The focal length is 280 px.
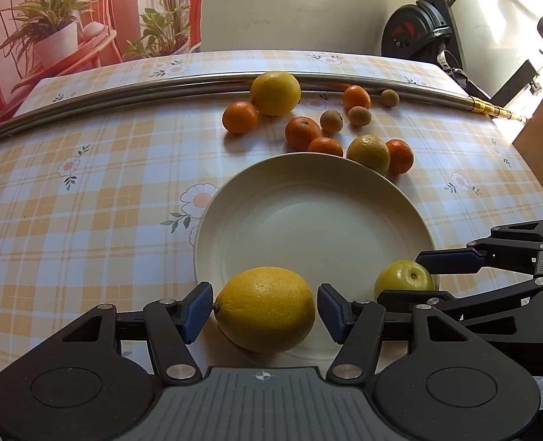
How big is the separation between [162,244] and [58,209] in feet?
0.44

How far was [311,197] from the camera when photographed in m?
0.26

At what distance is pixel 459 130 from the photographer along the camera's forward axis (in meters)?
0.37

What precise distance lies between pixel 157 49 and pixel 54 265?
0.95m

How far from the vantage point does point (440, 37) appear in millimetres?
824

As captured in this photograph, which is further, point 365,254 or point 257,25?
point 257,25

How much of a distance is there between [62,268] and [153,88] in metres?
0.25

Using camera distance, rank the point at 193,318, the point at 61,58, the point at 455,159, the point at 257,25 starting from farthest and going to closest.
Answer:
1. the point at 257,25
2. the point at 61,58
3. the point at 455,159
4. the point at 193,318

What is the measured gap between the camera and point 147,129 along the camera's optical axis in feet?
0.99

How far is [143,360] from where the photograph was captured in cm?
17.4

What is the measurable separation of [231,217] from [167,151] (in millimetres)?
119

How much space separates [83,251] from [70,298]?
0.151 ft

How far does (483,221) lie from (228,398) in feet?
1.15

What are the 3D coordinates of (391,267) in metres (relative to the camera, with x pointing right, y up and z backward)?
(0.088, -0.034, -0.192)

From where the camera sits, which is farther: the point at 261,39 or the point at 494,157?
the point at 261,39

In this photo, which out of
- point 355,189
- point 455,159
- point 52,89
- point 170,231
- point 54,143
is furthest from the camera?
point 52,89

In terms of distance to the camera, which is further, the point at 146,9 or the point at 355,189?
the point at 146,9

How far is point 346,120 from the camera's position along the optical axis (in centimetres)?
34.2

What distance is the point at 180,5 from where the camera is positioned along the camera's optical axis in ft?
2.66

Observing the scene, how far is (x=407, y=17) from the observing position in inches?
38.12

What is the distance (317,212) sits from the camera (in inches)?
10.00

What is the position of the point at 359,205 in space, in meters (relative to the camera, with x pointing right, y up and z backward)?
(0.083, 0.014, -0.260)

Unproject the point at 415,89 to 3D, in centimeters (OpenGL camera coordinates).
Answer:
(23.2, 20.9, -37.5)
